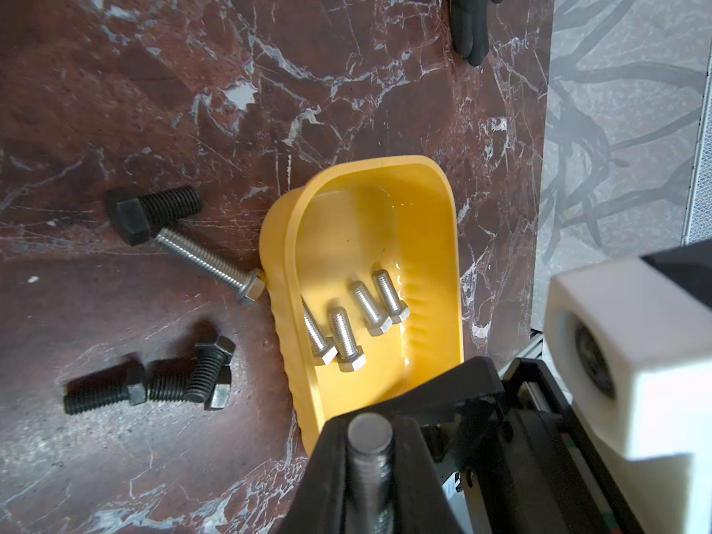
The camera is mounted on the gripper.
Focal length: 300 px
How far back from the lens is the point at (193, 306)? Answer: Estimated at 193mm.
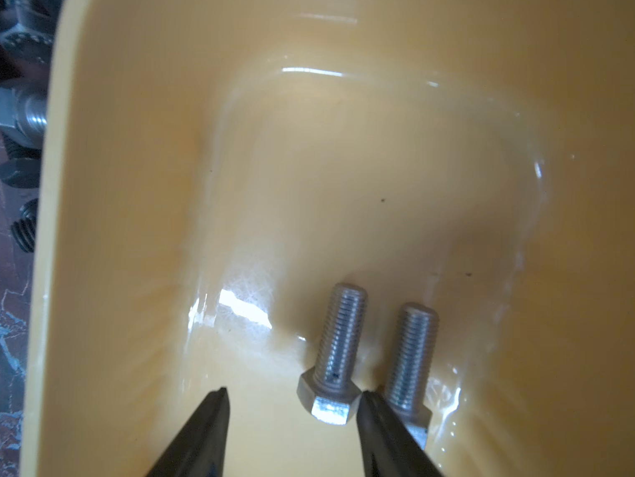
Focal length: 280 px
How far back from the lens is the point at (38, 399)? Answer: Estimated at 70mm.
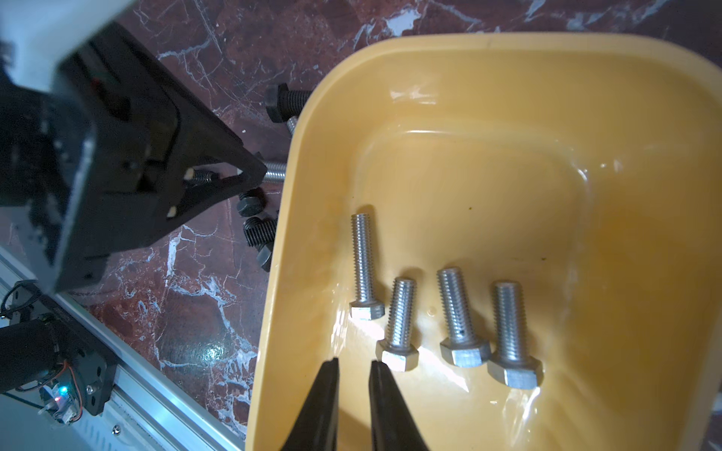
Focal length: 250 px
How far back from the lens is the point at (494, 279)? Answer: Estimated at 153mm.
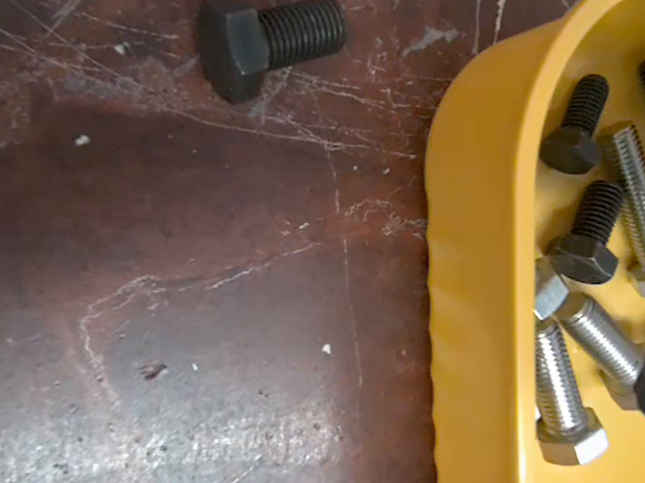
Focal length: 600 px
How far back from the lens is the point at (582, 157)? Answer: Estimated at 207mm.
